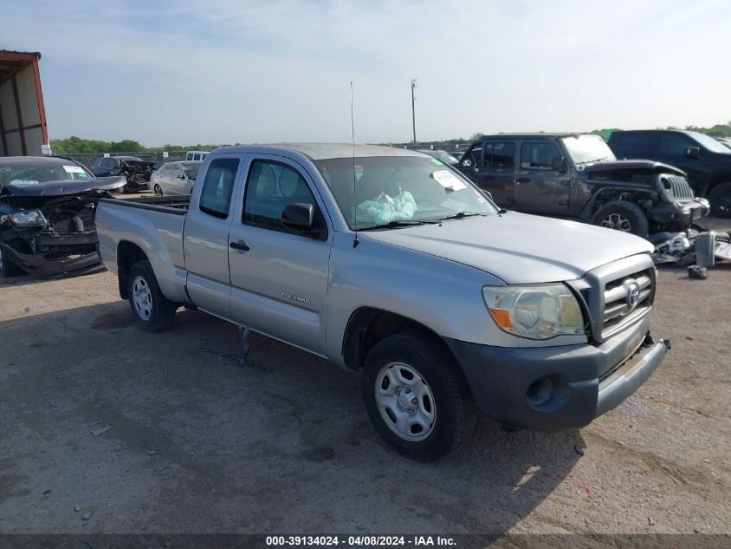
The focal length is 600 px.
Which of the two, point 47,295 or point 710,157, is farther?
point 710,157

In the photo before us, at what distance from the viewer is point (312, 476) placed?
3.48 m

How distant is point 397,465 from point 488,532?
2.47ft

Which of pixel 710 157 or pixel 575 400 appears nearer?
pixel 575 400

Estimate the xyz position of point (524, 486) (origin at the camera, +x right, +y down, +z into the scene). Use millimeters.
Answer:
(890, 1188, 3346)

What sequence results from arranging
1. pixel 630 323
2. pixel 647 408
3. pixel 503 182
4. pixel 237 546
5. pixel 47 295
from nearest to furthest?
pixel 237 546
pixel 630 323
pixel 647 408
pixel 47 295
pixel 503 182

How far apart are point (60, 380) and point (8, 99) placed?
18551 mm

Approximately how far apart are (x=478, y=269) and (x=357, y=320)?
3.14 ft

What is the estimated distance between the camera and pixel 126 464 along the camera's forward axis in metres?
3.65

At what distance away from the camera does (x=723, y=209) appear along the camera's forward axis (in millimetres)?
12654

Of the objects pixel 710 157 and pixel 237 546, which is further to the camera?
pixel 710 157

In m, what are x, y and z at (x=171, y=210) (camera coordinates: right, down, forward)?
(-1.80, -0.60, 5.56)

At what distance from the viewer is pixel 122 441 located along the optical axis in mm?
3944

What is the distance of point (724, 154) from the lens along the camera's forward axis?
12287 millimetres

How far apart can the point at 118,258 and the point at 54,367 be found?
1.49m

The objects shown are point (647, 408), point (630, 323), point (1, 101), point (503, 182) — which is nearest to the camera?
point (630, 323)

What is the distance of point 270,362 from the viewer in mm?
5261

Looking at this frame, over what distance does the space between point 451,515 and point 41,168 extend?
918 centimetres

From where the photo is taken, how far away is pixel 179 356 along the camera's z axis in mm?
5507

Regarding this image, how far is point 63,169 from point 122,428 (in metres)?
7.11

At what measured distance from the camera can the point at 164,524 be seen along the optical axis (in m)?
3.07

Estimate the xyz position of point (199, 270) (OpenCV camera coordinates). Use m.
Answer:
(-1.43, -0.04, 5.15)

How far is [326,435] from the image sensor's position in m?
3.96
